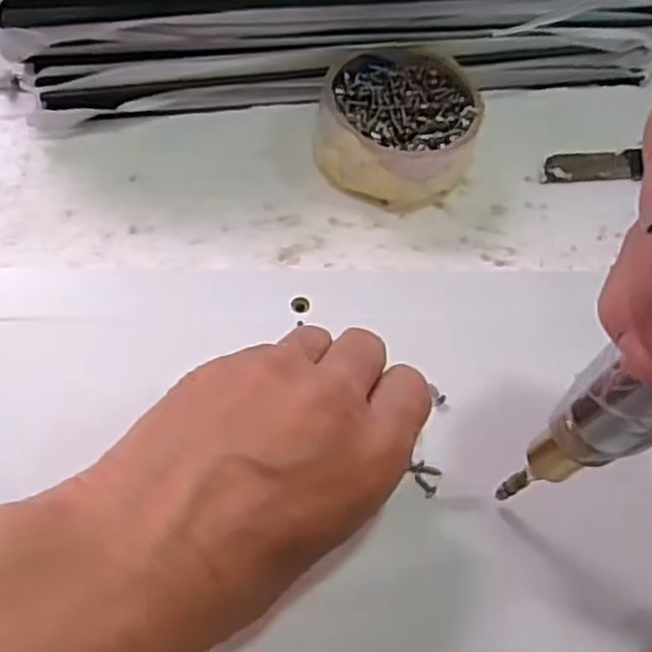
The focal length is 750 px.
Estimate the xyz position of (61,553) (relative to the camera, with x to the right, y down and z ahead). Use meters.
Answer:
(-0.072, 0.062, 0.201)

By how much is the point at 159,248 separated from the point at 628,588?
263 millimetres

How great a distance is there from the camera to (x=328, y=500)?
0.742 ft

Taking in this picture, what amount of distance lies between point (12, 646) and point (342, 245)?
25.0 centimetres

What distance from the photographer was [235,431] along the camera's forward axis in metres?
0.226

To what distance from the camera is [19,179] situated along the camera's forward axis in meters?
0.390

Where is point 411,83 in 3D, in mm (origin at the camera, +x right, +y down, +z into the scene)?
(47, -134, 414)

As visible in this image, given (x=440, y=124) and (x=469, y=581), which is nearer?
(x=469, y=581)

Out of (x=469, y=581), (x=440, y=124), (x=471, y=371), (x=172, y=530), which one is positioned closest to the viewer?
(x=172, y=530)

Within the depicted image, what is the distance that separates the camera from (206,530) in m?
0.213

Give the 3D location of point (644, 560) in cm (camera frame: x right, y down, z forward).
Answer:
(12.7, 9.4, 29.8)

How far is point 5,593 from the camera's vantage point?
7.55 inches

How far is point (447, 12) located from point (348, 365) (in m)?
0.232

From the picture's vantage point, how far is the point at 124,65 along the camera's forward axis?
0.393m

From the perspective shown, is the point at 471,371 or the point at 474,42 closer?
the point at 471,371

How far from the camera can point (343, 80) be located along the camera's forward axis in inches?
15.87

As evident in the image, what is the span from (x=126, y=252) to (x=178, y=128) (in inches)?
3.52

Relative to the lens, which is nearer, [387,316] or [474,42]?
[387,316]

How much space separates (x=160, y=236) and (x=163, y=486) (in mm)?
194

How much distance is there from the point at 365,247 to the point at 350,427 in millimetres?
169

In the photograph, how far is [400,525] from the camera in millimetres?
302

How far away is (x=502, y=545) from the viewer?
304 millimetres

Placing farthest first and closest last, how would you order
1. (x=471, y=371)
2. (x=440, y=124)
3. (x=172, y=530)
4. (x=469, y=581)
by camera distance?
(x=440, y=124) → (x=471, y=371) → (x=469, y=581) → (x=172, y=530)
